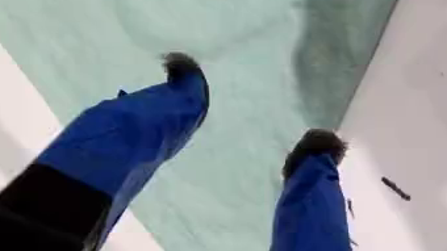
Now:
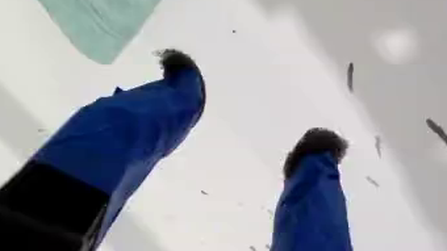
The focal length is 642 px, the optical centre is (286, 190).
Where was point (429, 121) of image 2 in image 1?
[384, 178]
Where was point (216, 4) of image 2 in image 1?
[225, 109]
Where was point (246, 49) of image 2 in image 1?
[248, 140]
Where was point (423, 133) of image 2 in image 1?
[383, 190]
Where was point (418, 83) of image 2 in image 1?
[372, 148]
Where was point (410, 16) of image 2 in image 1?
[358, 95]
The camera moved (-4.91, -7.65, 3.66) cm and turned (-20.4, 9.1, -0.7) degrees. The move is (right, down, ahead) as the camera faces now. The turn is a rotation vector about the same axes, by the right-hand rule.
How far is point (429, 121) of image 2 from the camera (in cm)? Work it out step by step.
Same point in image 1: (384, 178)
Lens distortion: small
With the camera's turn undone = (384, 178) rotated by (20.4, -9.1, 0.7) degrees = (285, -61)
Parallax in y = -61 - 121 = -182 px
Pixels from centre = -61 - 190 = -251 px
Depth = (focal length × move down - pixels from centre × move ahead) / parallax = (642 × (-7.65) - (-251) × 3.66) / (-182) = (-4911.3 - (-918.66)) / (-182) = -3992.64 / (-182) = 21.9 cm
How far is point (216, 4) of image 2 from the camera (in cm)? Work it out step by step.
Same point in image 1: (225, 109)
Lens distortion: small
With the camera's turn undone = (225, 109) rotated by (20.4, -9.1, 0.7) degrees = (107, -154)
Parallax in y = -154 - 4 = -158 px
Pixels from centre = -154 - 190 = -344 px
Depth = (focal length × move down - pixels from centre × move ahead) / parallax = (642 × (-7.65) - (-344) × 3.66) / (-158) = (-4911.3 - (-1259.04)) / (-158) = -3652.26 / (-158) = 23.1 cm
